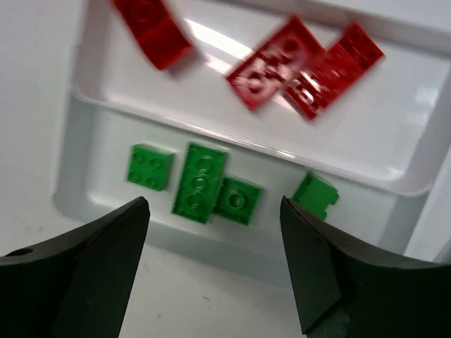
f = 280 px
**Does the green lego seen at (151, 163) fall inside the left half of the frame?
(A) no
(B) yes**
(B) yes

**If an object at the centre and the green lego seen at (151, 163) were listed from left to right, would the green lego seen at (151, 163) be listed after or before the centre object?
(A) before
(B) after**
(A) before

